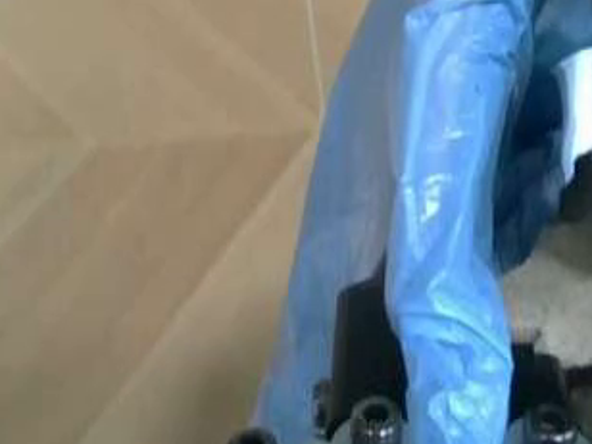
For this image, determine the depth of point (x=202, y=273).
A) 2.11 m
B) 1.06 m
C) 0.27 m
D) 0.53 m
-> D
How far off is point (x=25, y=312) from whoever took this picture?
A) 0.52 m
B) 0.96 m
-> A
depth of point (x=4, y=325)
A) 0.51 m
B) 1.10 m
C) 0.24 m
-> A
Quick sanity check: point (x=172, y=74) more than 0.4 m out from the camera?
A) No
B) Yes
-> B
For point (x=222, y=377) and point (x=289, y=43), which is farther from the camera?
A) point (x=222, y=377)
B) point (x=289, y=43)
-> B
Give me the depth of point (x=245, y=62).
A) 0.32 m
B) 0.62 m
-> B
